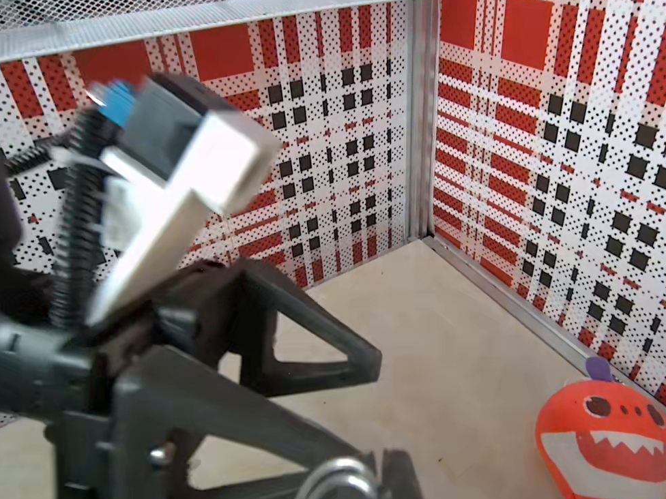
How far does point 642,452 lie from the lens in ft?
1.249

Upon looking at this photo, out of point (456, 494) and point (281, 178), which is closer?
point (456, 494)

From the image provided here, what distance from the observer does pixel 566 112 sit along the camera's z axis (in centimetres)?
51.3

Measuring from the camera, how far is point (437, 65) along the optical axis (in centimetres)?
67.1

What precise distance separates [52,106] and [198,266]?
14.96 inches

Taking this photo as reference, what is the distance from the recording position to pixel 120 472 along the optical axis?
0.157 m

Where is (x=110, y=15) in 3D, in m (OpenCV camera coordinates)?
(-0.207, -0.206, 0.444)

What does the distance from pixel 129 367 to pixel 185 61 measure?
46.2 centimetres

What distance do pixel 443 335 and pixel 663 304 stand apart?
263mm

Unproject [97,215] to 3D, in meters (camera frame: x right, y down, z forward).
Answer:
(-0.081, -0.012, 0.168)

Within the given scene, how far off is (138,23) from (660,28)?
1.576ft

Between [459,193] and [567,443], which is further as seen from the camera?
[459,193]

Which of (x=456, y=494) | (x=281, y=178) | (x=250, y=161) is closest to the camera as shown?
(x=250, y=161)

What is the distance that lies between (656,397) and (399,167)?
0.479 meters

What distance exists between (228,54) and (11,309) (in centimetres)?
43.9

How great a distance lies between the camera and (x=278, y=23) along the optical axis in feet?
1.856

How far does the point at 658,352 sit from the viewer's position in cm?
52.7

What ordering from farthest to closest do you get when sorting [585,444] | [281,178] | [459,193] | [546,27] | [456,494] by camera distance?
[459,193], [281,178], [546,27], [456,494], [585,444]

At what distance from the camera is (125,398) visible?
0.492 ft

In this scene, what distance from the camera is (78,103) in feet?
1.667

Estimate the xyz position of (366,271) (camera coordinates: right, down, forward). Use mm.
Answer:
(58, 32, 740)

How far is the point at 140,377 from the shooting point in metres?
0.151

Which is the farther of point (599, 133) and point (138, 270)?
point (599, 133)
